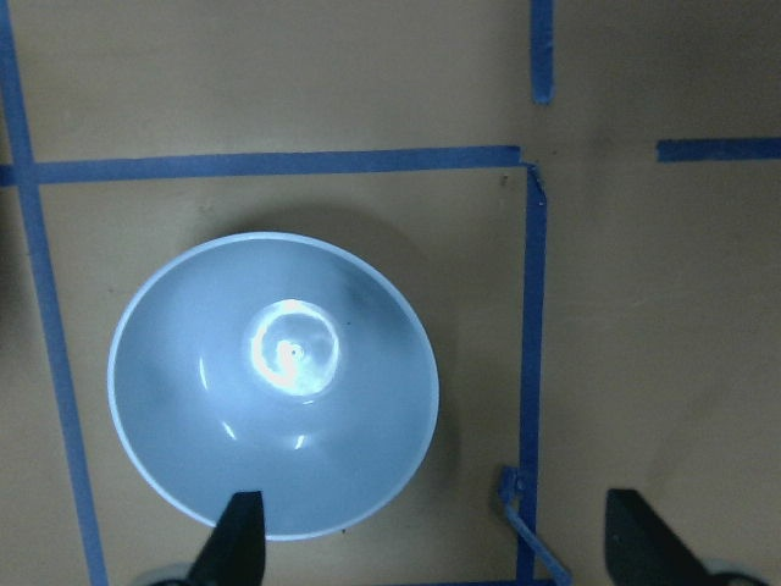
(1) For alignment with the blue bowl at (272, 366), is a rightward move of the end effector required? (Y/N)
Solution: N
(2) Where is the blue bowl vertically relative to where my hand is pointing, in the wrist camera image?
Solution: 0.8 cm up
